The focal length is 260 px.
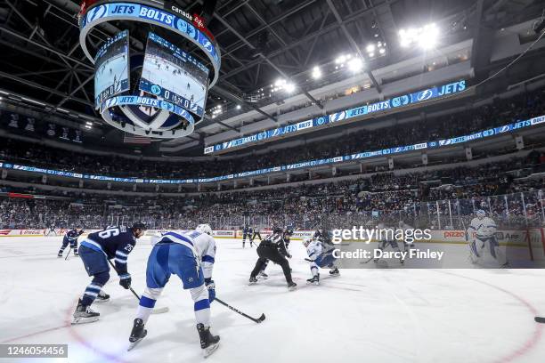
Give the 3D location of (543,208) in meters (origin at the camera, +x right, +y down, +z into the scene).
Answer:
(9.46, 0.95, 9.10)

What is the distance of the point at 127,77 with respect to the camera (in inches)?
396

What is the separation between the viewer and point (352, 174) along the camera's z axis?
27750 mm

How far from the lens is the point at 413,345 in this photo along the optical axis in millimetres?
2902

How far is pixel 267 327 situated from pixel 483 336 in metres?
2.61

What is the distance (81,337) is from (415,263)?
9092 mm

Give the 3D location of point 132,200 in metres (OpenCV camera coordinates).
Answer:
(-20.17, 2.75, 37.53)

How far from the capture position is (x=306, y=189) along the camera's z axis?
99.6ft

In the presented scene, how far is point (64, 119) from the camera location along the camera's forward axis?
3241 cm

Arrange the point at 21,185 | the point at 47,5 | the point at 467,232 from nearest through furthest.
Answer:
the point at 467,232, the point at 47,5, the point at 21,185

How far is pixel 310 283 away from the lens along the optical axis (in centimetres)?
612

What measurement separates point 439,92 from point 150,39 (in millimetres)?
14812

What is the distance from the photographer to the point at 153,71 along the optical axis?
10297 millimetres

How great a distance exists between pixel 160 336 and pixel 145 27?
57.1 ft

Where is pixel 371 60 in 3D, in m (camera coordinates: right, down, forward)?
(6.19, -7.58, 16.27)

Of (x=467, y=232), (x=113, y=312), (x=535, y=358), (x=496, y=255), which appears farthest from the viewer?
(x=467, y=232)

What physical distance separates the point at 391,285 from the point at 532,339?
2.87m

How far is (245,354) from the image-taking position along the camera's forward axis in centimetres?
272

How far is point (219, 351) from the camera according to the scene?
278 cm

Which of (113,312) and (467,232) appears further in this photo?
(467,232)

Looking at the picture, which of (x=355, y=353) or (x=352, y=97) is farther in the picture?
(x=352, y=97)

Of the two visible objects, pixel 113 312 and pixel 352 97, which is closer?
pixel 113 312

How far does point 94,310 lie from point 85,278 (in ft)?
9.89
